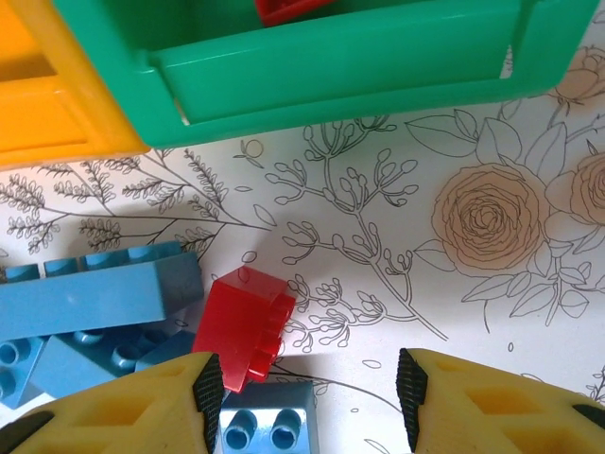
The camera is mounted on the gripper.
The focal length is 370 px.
To centre the green container at (194, 70) in the shot, which way should the camera pan, right or left?
Answer: left
If the next step is grabbing the small blue brick at (80, 359), which way, right or left in the camera image, should the gripper head?
Answer: left
For 'the gripper does not have the small blue brick at (80, 359) on its ___ side' to be inaccurate in the camera view, which word goes in the blank, left or right?
Answer: left
